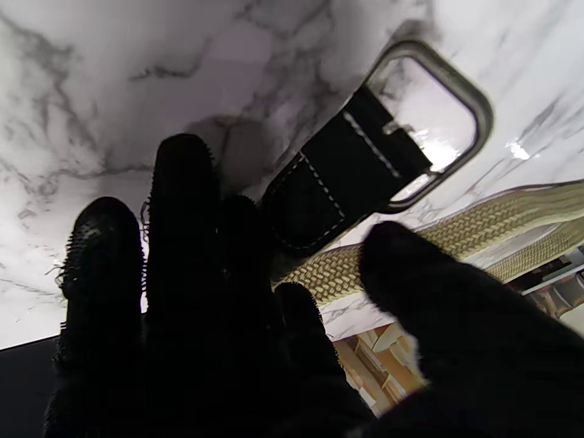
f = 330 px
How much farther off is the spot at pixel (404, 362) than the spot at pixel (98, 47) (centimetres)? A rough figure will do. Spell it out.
One hundred eight centimetres
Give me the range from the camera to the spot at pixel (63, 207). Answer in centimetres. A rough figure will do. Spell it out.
Ten centimetres
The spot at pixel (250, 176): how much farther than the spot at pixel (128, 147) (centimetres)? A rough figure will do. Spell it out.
Three centimetres
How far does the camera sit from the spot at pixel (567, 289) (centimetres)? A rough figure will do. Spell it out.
Two hundred twenty-six centimetres
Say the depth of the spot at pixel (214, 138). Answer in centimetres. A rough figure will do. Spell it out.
Eleven centimetres
